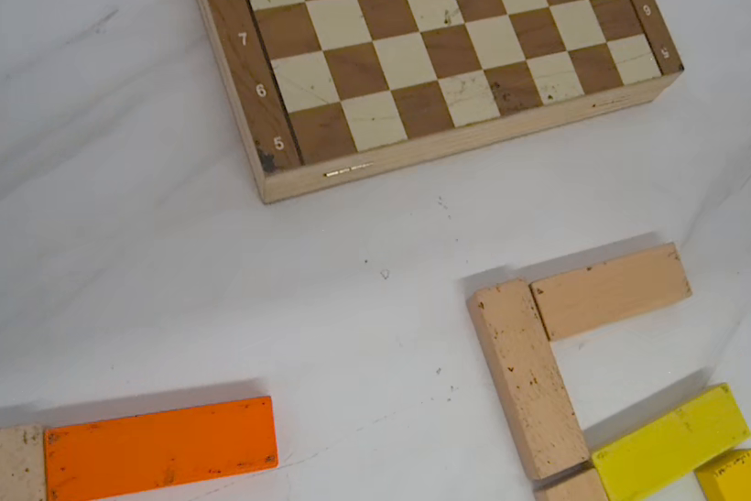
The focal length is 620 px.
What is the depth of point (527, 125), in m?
0.33
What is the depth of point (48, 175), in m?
0.28
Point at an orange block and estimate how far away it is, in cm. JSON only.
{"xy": [115, 457], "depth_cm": 25.0}
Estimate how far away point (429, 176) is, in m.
0.33
